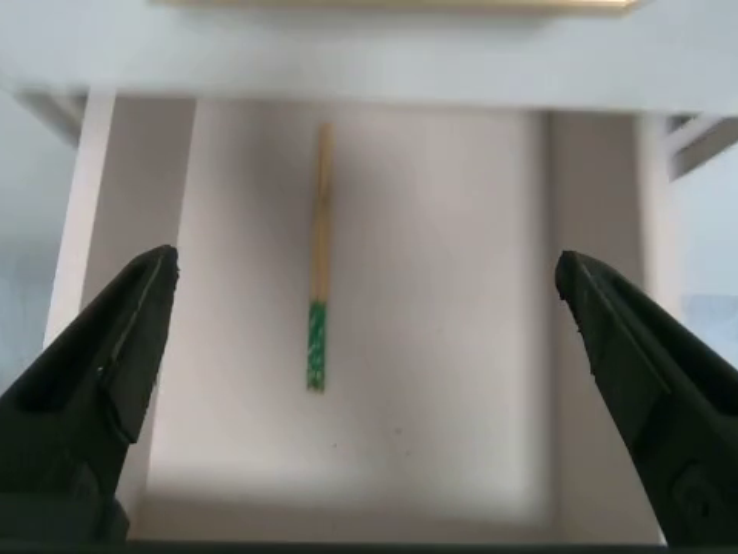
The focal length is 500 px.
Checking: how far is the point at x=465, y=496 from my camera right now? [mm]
roughly 394 millimetres
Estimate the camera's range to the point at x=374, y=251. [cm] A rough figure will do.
roughly 40 centimetres
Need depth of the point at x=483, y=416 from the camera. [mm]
roughly 402 millimetres
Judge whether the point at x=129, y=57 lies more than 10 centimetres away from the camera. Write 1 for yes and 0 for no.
1
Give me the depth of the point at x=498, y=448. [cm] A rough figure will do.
roughly 40 centimetres
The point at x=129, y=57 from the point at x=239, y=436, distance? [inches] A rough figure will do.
roughly 11 inches
